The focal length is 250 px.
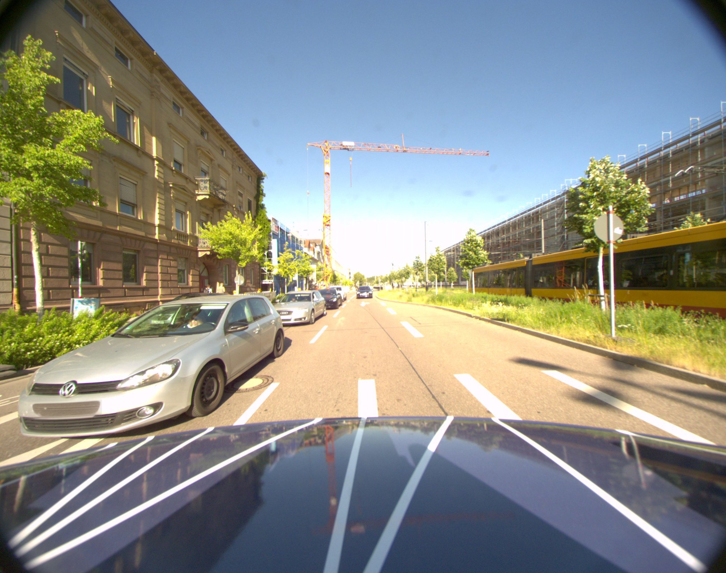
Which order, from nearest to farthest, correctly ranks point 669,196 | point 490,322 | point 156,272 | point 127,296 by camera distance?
point 490,322 < point 127,296 < point 156,272 < point 669,196

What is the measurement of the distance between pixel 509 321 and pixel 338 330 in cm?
628

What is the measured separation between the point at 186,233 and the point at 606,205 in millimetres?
22115

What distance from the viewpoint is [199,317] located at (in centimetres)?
407

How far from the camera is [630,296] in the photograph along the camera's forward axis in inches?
410

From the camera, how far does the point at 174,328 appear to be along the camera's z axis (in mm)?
4636

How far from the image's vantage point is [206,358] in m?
3.34

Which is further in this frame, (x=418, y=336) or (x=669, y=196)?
(x=669, y=196)

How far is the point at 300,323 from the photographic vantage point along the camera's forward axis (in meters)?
9.92

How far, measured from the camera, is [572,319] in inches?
297

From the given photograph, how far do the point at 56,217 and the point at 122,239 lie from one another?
6900 millimetres

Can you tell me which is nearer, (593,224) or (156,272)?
(593,224)

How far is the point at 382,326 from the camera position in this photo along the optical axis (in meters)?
10.3

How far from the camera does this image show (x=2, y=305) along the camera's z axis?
8.53 meters

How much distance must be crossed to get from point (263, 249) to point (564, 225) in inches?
1109

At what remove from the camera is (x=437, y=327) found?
9.70 meters

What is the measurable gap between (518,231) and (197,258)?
77.1m

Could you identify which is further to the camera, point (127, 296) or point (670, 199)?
point (670, 199)

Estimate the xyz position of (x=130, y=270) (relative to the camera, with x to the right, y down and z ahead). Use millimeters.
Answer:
(-12364, -964, 13450)

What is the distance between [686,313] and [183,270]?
81.1ft

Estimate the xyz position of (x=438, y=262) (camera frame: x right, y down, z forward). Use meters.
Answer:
(7.99, -2.87, 27.61)

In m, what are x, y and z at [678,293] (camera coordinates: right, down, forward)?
(10.88, 0.13, 8.84)

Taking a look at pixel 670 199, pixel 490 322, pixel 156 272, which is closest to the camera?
pixel 490 322
